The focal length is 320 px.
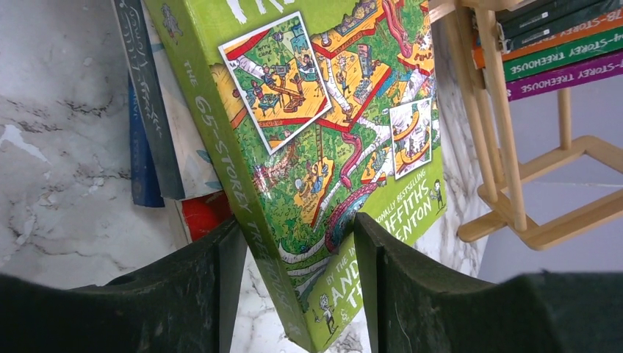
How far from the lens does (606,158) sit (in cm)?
48.2

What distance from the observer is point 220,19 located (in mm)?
93

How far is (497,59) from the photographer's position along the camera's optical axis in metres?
0.310

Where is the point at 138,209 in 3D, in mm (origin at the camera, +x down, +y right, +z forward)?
(16, -91, 164)

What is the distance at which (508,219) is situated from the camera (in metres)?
0.479

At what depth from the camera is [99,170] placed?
0.150 metres

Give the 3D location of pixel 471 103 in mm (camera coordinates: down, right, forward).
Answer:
(-98, 204, 411)

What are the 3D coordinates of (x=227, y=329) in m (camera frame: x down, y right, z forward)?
(0.053, -0.030, 0.111)

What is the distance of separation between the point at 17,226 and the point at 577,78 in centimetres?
46.3

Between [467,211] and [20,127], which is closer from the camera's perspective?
[20,127]

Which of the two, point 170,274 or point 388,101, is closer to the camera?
point 170,274

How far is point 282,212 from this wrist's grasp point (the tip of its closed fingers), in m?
0.033

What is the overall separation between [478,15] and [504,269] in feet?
1.742

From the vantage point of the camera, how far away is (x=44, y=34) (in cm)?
13.3

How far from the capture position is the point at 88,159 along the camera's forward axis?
0.482 feet

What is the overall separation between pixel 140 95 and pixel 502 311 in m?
0.121

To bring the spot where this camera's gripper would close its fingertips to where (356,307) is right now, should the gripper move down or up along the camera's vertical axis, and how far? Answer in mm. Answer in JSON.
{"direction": "down", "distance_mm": 44}

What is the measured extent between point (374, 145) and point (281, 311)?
8.7cm

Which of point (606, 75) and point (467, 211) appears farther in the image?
point (467, 211)

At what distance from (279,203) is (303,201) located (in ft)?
0.039

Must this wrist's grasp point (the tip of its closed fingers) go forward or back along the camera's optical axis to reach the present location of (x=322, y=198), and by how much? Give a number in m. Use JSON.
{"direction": "back", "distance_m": 0.018}

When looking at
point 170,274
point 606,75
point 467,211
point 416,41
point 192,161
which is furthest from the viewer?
point 467,211

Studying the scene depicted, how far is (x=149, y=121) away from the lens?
113 mm

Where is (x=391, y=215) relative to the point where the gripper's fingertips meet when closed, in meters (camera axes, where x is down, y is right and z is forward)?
(0.001, 0.048, 0.019)

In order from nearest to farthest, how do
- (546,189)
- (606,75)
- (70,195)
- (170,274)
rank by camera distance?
(170,274) → (70,195) → (606,75) → (546,189)

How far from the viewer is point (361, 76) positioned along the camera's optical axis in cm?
14.1

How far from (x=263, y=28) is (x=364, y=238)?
0.080m
